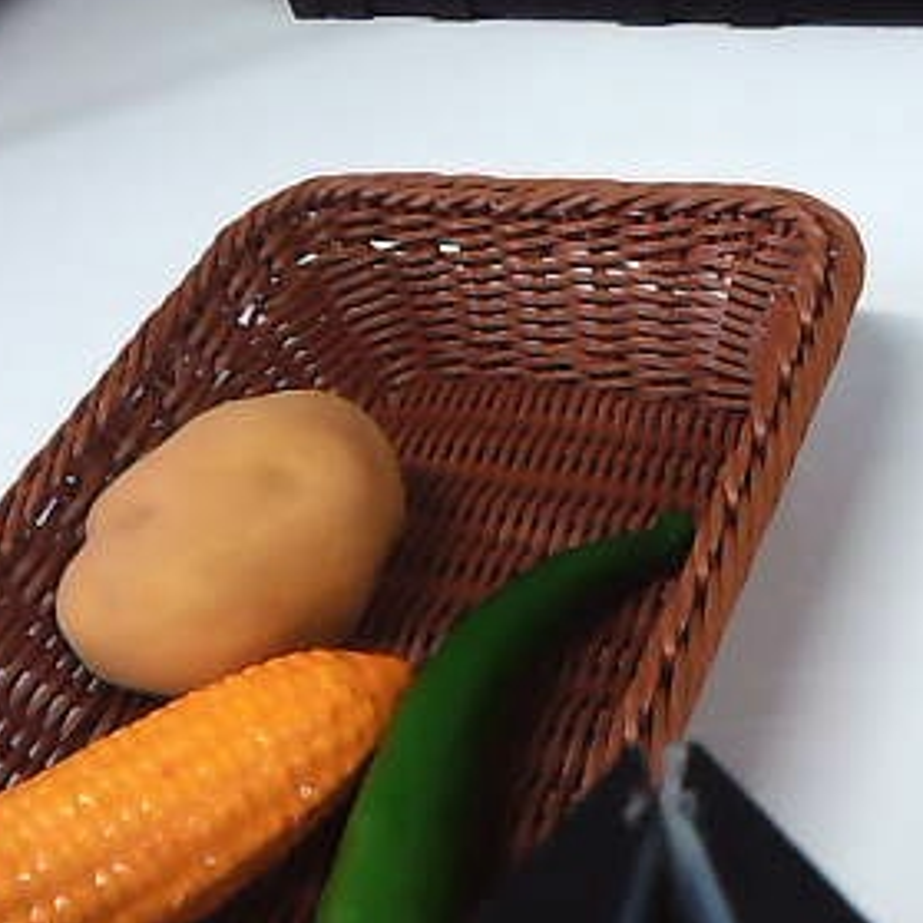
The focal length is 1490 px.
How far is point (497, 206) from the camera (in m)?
0.423
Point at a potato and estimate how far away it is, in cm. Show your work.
Position in the image: (229, 540)
Edges: (58, 596), (404, 483)
Span in the image = √((404 - 58)² + (596 - 483)²) = 364 px
Actual span ≈ 8.5 cm
Depth = focal length × actual span / span in the image = 1490 × 8.5 / 364 = 34.8 cm
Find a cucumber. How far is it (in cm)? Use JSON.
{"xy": [451, 759], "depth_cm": 31.7}
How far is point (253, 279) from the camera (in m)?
0.435
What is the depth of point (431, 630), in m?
0.391
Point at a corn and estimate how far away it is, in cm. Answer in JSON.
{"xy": [77, 858], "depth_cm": 30.7}
